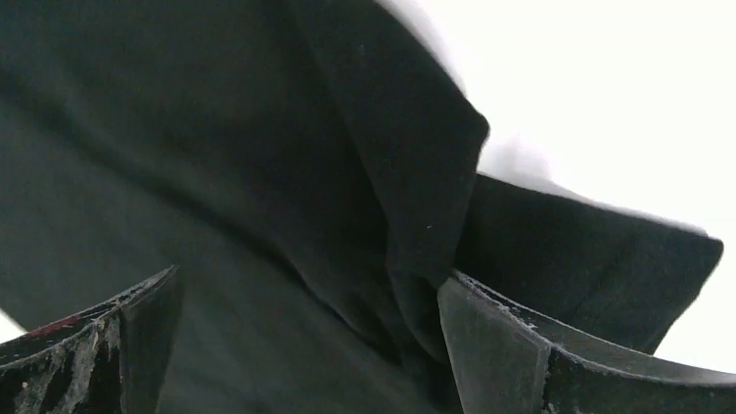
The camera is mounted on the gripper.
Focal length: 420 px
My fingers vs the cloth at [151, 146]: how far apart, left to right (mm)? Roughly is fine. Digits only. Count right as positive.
-66
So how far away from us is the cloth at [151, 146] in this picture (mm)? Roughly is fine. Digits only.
174
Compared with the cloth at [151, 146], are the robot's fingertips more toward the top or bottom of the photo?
bottom
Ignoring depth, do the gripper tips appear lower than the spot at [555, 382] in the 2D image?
no
